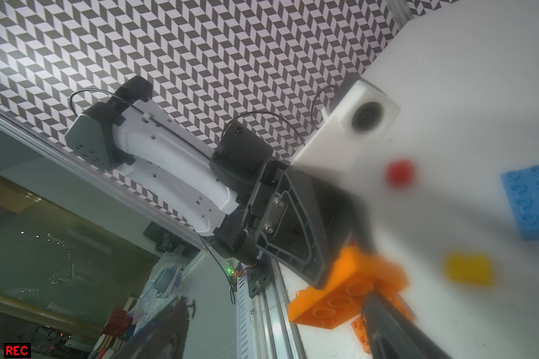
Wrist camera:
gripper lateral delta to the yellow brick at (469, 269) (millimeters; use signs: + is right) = +188
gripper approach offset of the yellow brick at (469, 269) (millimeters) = 76
